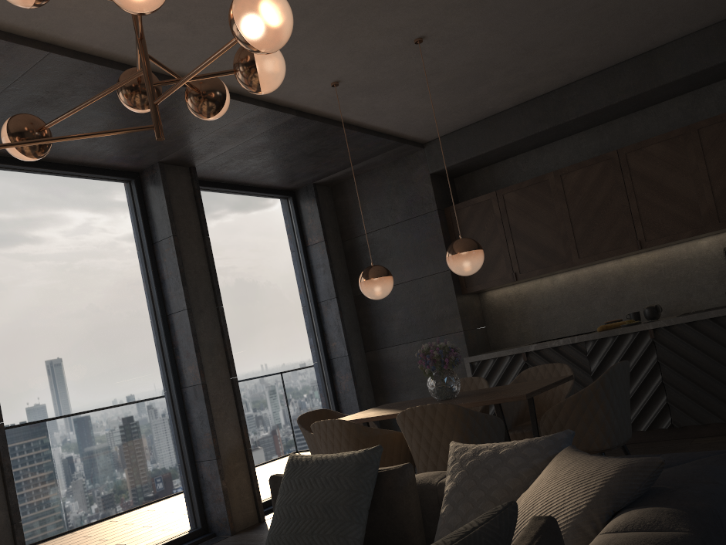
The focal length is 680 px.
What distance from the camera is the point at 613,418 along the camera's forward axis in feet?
11.7

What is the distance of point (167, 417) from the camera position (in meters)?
5.34

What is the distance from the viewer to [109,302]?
520 cm

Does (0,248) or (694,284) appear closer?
(0,248)

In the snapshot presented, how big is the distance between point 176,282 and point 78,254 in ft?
2.45

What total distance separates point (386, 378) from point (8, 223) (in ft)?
12.4

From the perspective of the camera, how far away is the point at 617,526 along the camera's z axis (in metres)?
1.68

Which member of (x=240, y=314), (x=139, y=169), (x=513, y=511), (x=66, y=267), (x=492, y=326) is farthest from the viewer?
(x=492, y=326)

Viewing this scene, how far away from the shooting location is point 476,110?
605cm

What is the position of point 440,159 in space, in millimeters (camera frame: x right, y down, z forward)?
(738, -1073, 6600)

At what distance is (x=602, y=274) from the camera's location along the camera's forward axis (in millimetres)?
6187

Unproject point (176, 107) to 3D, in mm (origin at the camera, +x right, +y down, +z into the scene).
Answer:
(-1230, -1080, 4613)

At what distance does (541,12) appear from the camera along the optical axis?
4.45m

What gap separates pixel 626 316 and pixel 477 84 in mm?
2445

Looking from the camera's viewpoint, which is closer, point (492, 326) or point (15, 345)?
point (15, 345)

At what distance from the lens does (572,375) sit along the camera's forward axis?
4.25 meters

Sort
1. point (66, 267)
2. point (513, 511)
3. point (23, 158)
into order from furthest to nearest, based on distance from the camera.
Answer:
point (66, 267) > point (23, 158) > point (513, 511)

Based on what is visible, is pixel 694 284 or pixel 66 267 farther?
pixel 694 284

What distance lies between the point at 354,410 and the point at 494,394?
120 inches

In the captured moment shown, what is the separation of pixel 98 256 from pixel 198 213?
3.00 ft

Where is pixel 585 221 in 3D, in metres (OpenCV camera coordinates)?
(1.93, -0.44, 5.93)

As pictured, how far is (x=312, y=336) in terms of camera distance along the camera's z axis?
22.9 ft

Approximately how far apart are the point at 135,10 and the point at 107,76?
78.0 inches
